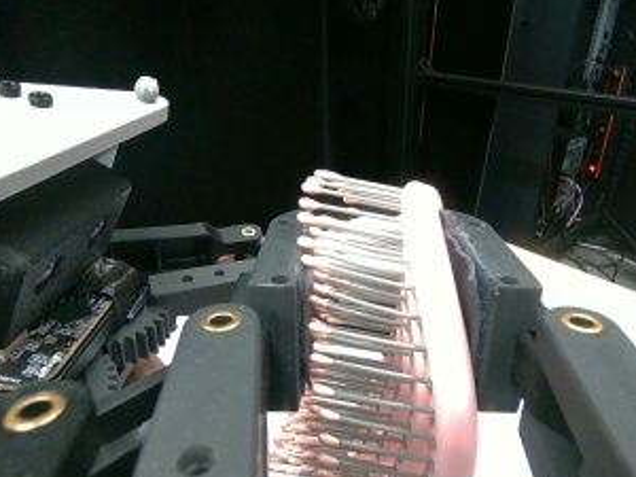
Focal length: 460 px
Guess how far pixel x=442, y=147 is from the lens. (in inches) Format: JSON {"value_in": 58.6}
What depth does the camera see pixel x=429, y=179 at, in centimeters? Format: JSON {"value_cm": 157.4}
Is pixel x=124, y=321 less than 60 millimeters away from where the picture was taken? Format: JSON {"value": false}
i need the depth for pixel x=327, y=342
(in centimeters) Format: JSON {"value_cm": 8.4}
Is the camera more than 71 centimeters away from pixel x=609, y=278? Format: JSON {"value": true}
